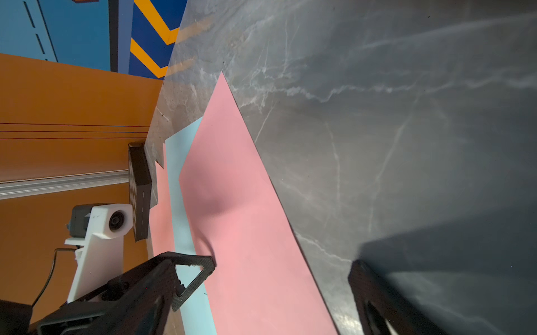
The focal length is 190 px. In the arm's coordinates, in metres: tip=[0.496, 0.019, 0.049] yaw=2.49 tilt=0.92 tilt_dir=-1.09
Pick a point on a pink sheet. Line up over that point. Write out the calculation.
Pink sheet: at (246, 231)
Going straight down, the gripper lands at: (311, 243)
Gap right in the picture ≈ -0.072 m
Gap up in the picture ≈ -0.019 m, after correcting for the viewing angle (in raw pixels, the point is above the landing spot)
Picture right, in the arm's axes = (cos(yaw), sin(yaw)) = (cos(2.49), sin(2.49)) = (-0.795, 0.606)
Picture up, in the arm's axes = (-sin(yaw), cos(yaw)) = (-0.606, -0.795)
Move = gap right × picture right + gap up × picture up = -0.072 × (-0.795, 0.606) + (-0.019) × (-0.606, -0.795) = (0.069, -0.029) m
Target = tip + move = (0.496, 0.019) + (0.069, -0.029) = (0.565, -0.010) m
Distance to move = √(0.069² + (-0.029)²) = 0.075 m
Lined up before the move (within 0.02 m)? 0.075 ≥ 0.02, so no
